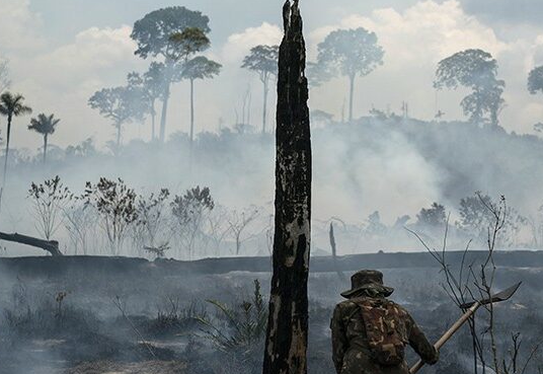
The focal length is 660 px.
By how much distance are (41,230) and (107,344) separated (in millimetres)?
31433

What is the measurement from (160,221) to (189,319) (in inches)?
821

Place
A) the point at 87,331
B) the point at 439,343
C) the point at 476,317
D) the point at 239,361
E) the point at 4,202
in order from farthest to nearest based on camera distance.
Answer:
the point at 4,202 > the point at 476,317 > the point at 87,331 > the point at 239,361 > the point at 439,343

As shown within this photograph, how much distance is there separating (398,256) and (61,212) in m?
32.6

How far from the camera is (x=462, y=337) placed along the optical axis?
563 inches

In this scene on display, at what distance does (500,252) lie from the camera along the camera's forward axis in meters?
24.1

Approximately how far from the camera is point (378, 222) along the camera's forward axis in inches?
1820

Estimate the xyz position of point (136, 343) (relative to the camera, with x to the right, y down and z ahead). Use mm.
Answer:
(-2733, 3170, 13883)

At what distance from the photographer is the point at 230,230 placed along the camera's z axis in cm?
4305

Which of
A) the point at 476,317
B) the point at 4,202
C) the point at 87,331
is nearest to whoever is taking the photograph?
the point at 87,331

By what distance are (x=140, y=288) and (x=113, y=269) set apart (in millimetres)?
1407

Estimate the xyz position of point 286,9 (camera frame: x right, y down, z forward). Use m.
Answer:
(0.13, -1.59, 5.82)

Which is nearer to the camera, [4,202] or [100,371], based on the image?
[100,371]

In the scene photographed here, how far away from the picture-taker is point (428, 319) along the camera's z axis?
54.5ft

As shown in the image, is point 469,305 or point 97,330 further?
point 97,330

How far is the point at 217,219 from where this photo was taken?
45.2m

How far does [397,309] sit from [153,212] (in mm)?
40654

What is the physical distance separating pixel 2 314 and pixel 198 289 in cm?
624

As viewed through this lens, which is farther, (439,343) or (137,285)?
(137,285)

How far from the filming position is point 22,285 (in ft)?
61.6

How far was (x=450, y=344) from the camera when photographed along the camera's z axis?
1377 centimetres

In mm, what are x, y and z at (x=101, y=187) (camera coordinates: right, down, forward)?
(-5950, -22, 23834)

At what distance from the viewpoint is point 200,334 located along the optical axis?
1466 cm
